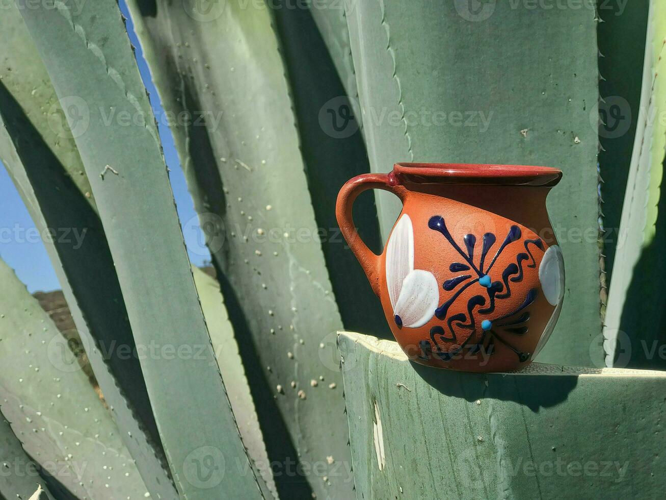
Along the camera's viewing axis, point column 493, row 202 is 40.0 centimetres out.
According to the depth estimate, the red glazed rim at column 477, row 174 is 39.0 centimetres from the camera.
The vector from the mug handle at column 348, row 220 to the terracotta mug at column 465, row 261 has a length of 6.7 centimetres.
